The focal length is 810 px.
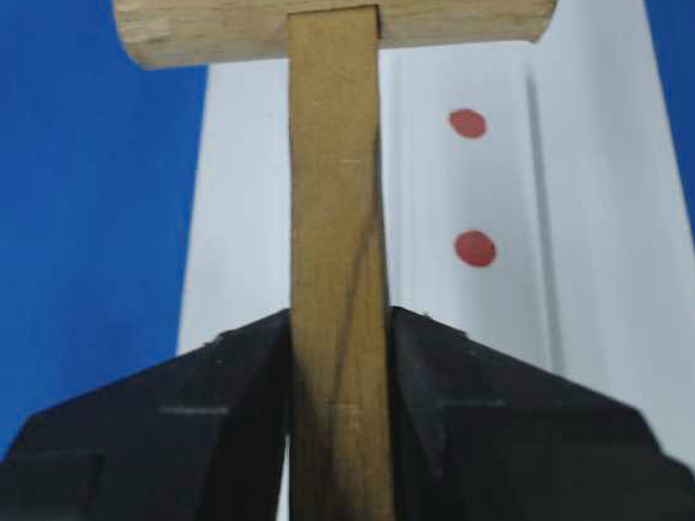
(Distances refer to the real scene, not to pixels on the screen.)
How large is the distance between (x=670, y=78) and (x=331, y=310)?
351mm

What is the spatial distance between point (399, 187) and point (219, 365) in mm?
235

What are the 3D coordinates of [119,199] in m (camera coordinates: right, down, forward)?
(-0.092, -0.025, 0.329)

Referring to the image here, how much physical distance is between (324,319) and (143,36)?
0.07m

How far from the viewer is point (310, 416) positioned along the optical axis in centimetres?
13.2

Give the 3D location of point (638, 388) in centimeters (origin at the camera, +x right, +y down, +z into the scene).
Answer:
(12.1, 5.3, 33.4)

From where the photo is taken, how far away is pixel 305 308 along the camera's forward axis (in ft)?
0.45

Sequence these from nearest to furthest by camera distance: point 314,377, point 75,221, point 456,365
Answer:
1. point 456,365
2. point 314,377
3. point 75,221

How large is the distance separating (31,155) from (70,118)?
2.4 centimetres

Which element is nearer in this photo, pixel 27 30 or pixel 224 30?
pixel 224 30

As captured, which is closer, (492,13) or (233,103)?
(492,13)

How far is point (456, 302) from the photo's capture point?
0.31 m

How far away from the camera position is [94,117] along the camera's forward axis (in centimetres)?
34.3

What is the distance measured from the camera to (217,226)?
0.33 meters

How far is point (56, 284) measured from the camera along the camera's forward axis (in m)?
0.31

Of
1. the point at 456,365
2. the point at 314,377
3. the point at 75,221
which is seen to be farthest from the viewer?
the point at 75,221

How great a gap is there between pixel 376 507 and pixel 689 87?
36.6 centimetres

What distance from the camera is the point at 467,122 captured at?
1.153ft

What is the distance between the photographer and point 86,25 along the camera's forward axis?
1.187 feet

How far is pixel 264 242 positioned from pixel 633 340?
16.2 cm

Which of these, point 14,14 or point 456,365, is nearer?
point 456,365

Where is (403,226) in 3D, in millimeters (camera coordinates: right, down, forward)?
(23, -14, 324)

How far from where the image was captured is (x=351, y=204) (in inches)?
5.46
